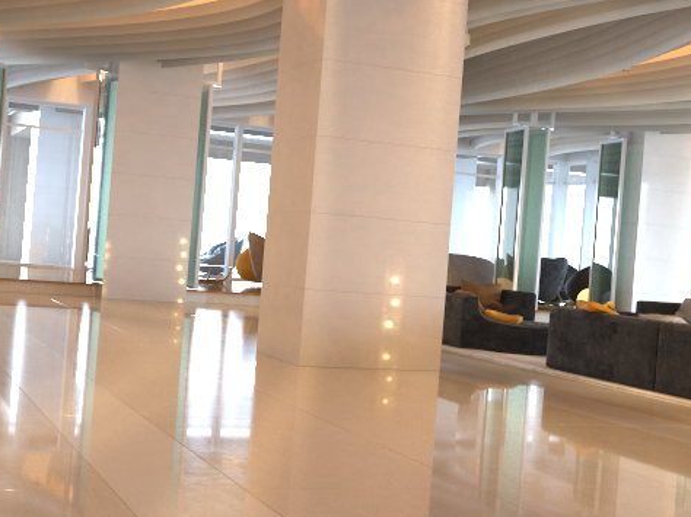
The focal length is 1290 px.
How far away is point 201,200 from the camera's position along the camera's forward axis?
66.6 ft

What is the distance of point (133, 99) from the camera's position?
19627 mm

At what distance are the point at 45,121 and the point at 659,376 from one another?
19018 mm

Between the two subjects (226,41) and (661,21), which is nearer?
(661,21)

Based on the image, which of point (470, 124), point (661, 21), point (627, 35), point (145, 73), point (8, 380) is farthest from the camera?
point (470, 124)

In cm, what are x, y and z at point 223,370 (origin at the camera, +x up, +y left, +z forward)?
(-83, 90, 974)

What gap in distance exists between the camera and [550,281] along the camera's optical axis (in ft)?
85.0

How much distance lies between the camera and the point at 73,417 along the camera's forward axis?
6.74 m

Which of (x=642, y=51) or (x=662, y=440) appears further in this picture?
(x=642, y=51)

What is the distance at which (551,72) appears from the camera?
17.8 m

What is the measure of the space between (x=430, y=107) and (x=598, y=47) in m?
5.85

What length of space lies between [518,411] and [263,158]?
20.4 m

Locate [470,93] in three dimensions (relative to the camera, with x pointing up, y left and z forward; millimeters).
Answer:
(2619, -1984, 20457)

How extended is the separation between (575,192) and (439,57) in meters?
19.8

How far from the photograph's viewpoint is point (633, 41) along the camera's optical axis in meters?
15.2

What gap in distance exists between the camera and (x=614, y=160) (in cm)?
2320

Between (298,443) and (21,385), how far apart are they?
2378 millimetres

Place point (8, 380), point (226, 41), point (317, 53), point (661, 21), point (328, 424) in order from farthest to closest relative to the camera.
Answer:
point (226, 41) → point (661, 21) → point (317, 53) → point (8, 380) → point (328, 424)

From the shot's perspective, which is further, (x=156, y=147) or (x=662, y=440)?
(x=156, y=147)

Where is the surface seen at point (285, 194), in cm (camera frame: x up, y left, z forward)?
(55, 51, 1122)

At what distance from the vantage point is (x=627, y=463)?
634 cm

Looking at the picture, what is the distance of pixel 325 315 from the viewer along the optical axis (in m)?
10.6

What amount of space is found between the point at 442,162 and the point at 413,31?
3.67 feet
